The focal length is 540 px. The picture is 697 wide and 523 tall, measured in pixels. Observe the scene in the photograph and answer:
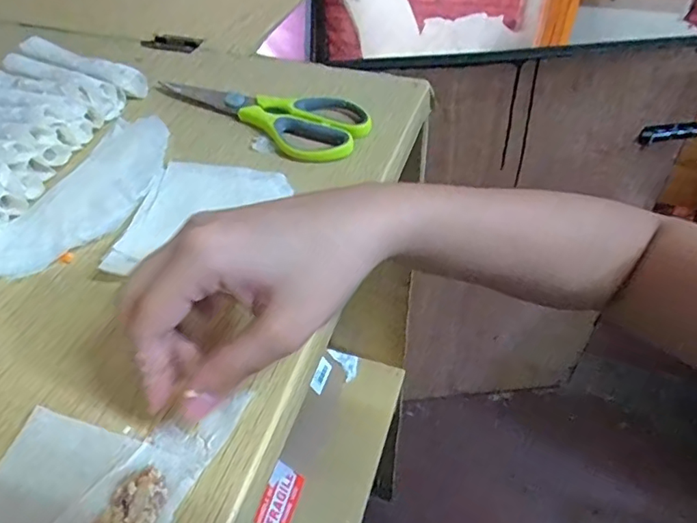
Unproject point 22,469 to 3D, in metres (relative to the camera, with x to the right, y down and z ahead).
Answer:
(-0.152, 0.097, 0.251)

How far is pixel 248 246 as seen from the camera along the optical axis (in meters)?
0.23

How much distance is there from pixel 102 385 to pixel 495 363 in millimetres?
1193

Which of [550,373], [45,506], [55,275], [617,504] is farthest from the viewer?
[550,373]

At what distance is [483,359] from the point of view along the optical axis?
135.4 cm

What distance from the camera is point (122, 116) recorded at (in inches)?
18.09

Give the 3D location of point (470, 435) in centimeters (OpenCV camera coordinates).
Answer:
(30.3, 43.3, 134.6)

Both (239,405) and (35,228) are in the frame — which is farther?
(35,228)

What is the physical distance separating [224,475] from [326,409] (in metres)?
0.55

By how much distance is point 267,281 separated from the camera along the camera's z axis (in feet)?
0.76

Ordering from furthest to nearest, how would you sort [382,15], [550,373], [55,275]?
1. [382,15]
2. [550,373]
3. [55,275]

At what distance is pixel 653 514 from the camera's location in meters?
1.20

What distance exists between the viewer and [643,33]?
1.38 meters

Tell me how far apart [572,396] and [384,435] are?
2.506 feet

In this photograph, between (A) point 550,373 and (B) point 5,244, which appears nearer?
(B) point 5,244

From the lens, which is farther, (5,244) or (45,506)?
(5,244)

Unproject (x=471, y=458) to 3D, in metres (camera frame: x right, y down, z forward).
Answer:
(0.298, 0.477, 1.309)

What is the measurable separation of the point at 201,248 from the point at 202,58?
37.2cm

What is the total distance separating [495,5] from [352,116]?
1.16 m

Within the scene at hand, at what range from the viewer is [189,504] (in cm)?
24.1

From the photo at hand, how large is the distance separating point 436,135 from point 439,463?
839mm

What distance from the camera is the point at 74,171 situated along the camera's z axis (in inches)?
16.12

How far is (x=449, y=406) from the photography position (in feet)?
4.54
